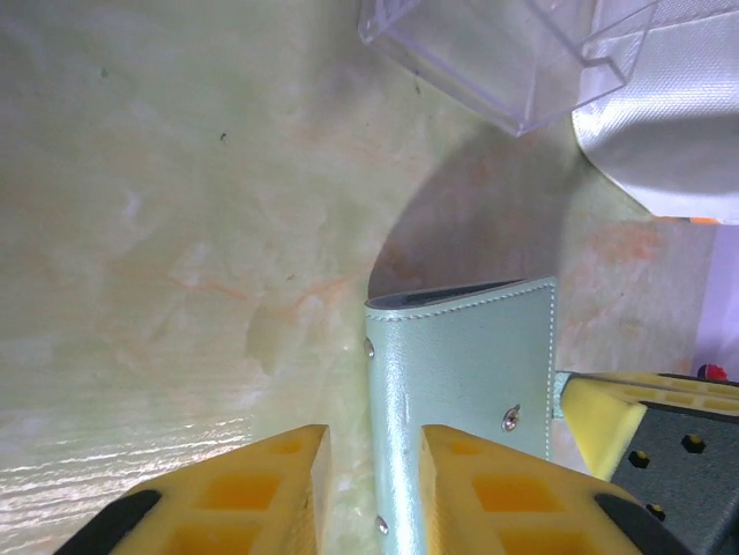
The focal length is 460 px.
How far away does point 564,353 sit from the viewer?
288 millimetres

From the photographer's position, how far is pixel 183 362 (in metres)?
0.116

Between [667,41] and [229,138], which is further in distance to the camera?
[667,41]

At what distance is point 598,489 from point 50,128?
0.118 metres

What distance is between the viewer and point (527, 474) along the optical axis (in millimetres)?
70

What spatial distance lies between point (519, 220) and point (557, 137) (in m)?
0.056

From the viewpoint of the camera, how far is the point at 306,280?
0.140m

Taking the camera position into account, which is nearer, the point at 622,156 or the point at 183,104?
the point at 183,104

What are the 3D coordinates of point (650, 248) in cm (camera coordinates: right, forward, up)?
(24.4, 39.0, 2.5)

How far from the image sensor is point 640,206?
357 millimetres

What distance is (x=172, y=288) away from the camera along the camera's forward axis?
0.368 ft

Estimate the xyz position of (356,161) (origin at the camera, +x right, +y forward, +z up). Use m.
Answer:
(-0.004, 0.148, 0.038)

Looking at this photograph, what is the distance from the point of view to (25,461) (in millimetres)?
96

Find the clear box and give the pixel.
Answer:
(497,47)

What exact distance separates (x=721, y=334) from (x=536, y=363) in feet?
1.983

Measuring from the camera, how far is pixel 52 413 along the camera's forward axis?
9.8 centimetres

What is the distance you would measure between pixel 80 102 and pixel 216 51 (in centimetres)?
3.5

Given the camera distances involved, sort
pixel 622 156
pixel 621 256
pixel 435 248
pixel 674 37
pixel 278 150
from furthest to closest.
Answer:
pixel 621 256
pixel 622 156
pixel 674 37
pixel 435 248
pixel 278 150
